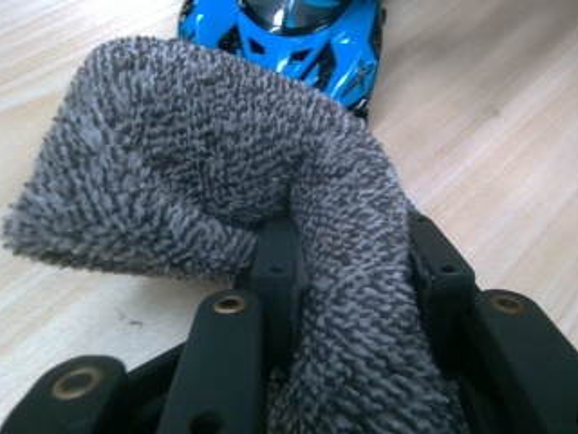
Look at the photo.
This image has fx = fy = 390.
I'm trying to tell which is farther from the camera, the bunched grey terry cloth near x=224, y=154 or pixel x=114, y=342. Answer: Pixel x=114, y=342
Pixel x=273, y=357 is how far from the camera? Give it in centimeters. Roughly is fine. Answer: 7 cm
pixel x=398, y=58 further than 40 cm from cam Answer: No
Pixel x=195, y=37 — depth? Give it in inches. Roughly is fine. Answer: 5 in
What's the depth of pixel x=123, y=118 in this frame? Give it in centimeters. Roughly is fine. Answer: 8 cm
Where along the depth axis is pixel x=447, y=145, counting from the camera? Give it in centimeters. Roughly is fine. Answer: 15 cm
